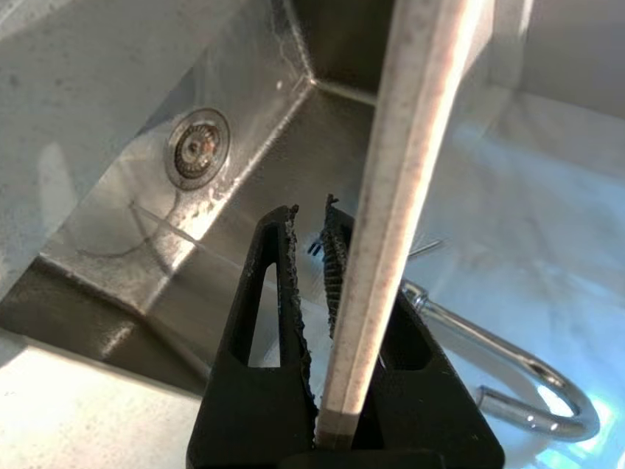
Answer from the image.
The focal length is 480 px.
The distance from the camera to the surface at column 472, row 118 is 82.1 centimetres.
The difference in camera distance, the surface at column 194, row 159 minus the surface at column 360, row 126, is -9.8 centimetres.
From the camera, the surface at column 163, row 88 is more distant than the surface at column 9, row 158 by 6.0 centimetres.
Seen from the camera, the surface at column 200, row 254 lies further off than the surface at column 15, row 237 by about 46.4 centimetres.
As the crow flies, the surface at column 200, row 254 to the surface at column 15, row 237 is 46.5 centimetres.
